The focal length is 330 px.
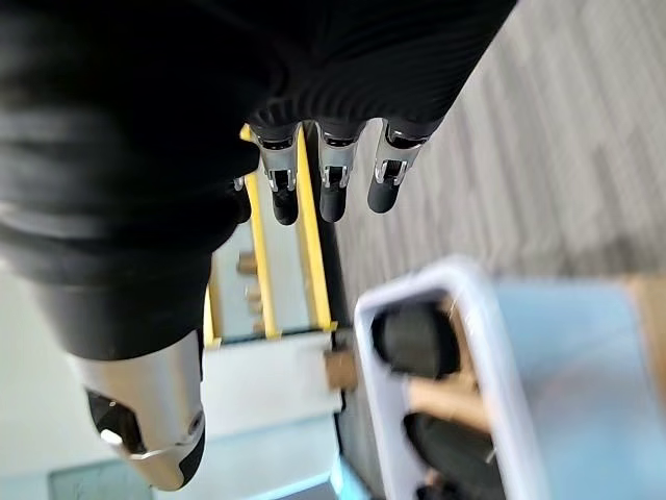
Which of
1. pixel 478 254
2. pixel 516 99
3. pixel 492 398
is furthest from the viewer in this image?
pixel 478 254

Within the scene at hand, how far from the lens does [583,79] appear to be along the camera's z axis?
0.56 metres

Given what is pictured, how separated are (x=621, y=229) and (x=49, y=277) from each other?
73.6 centimetres

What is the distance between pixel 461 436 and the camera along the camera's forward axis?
53.5 centimetres

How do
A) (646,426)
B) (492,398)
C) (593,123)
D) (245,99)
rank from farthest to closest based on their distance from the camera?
(593,123) > (646,426) > (492,398) > (245,99)

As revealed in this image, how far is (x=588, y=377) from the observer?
383 mm

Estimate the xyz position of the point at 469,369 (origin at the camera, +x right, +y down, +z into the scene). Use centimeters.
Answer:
(20.7, 13.9, 44.8)

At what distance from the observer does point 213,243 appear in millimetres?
73

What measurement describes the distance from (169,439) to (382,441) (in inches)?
26.02

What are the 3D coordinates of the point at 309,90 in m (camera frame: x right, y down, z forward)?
(-0.002, -0.040, 0.074)

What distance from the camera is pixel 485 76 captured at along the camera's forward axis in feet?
2.50

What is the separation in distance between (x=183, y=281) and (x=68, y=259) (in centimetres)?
2.1

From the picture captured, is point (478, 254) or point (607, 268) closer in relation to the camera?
point (607, 268)

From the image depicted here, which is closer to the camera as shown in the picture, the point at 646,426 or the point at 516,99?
the point at 646,426

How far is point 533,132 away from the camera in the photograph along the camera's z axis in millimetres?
671

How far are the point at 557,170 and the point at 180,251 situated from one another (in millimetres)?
772

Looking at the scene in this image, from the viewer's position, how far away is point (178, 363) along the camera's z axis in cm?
9.0

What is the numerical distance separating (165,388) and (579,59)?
0.79m

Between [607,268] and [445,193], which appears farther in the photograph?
[445,193]

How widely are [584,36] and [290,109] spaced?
74.0 centimetres

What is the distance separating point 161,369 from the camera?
0.09 meters

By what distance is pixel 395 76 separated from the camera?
0.246ft

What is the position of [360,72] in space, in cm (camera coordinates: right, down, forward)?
(0.9, -4.2, 7.1)
